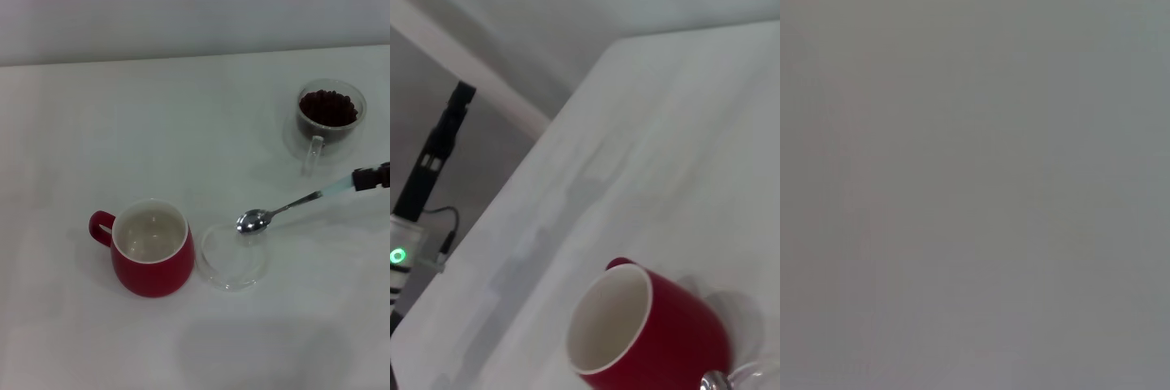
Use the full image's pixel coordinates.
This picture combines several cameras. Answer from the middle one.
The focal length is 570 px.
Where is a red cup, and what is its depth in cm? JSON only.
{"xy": [648, 334], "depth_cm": 33.2}
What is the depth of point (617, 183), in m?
0.623
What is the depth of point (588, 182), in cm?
67.2
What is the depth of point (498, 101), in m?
1.696
